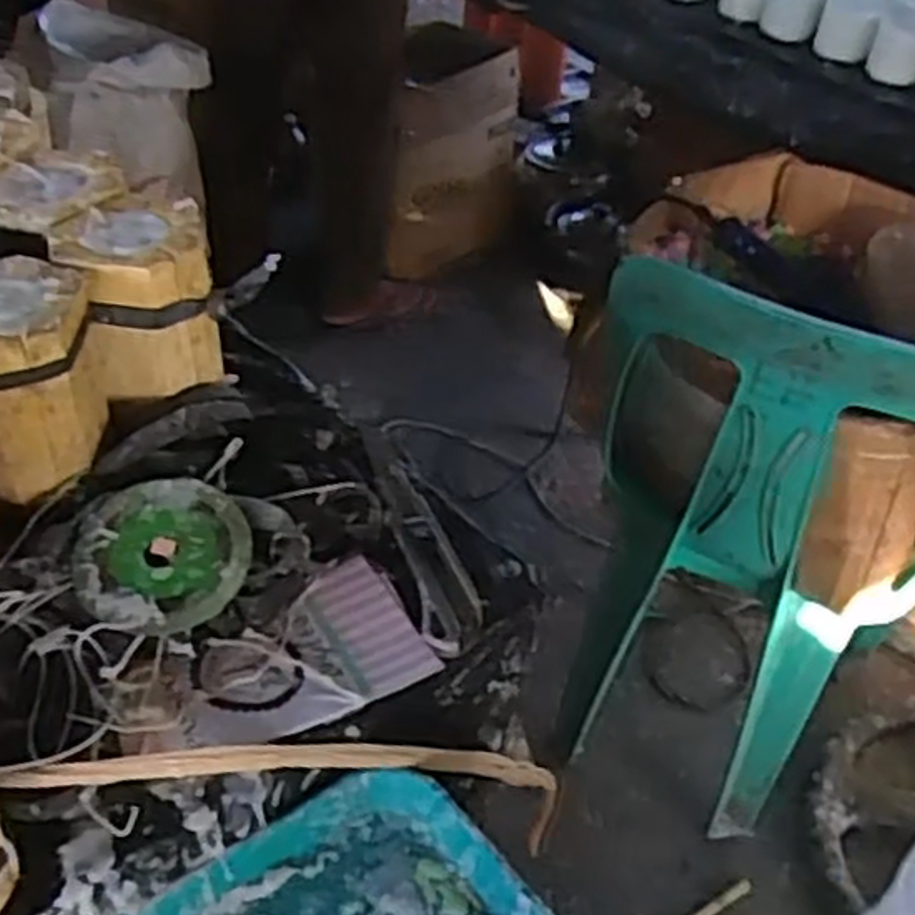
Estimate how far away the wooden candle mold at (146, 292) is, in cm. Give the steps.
Edge pixels: (114, 198), (174, 396)
Real size ≈ 12.6 cm
Size in the image = √((174 - 114)² + (396 - 198)²) = 207 px
Focal length ≈ 1090 px
Depth = focal length · real size / size in the image = 1090 · 12.6 / 207 = 66.3 cm
